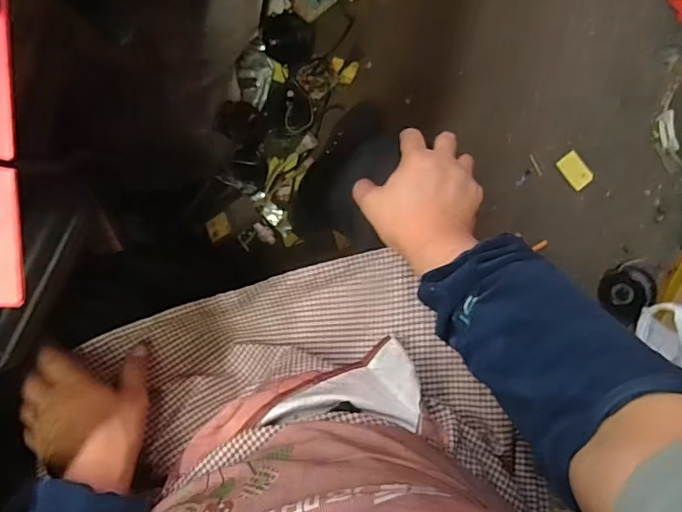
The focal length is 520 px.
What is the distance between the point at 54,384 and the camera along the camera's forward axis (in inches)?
18.33

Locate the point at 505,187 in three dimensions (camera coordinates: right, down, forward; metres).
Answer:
(0.333, -0.138, 1.051)

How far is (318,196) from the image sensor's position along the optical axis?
1.07m

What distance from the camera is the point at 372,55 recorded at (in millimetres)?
1046

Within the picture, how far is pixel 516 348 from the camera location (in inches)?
13.13

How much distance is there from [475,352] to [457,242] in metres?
0.13

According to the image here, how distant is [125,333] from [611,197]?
0.94 meters

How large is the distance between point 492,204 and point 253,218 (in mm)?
487

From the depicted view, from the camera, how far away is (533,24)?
1040 millimetres

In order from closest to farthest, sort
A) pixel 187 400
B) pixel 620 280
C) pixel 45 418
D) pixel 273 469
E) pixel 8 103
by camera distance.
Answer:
pixel 8 103
pixel 273 469
pixel 45 418
pixel 187 400
pixel 620 280

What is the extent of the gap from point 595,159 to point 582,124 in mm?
76

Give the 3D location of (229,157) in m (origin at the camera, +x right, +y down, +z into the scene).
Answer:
(-0.210, -0.185, 0.989)

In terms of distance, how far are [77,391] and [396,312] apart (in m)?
0.31

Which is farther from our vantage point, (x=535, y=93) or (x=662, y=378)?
(x=535, y=93)

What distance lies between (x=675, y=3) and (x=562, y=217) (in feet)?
1.52

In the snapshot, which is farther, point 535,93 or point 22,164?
point 535,93

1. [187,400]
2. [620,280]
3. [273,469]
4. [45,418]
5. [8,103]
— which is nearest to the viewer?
[8,103]

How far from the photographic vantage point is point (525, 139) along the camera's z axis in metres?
1.05

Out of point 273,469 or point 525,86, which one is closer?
point 273,469

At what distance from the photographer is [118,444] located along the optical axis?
430 mm

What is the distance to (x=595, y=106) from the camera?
1.04m

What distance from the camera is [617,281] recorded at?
3.313 ft

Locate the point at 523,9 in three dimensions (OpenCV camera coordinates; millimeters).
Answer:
(362, -487, 1043)
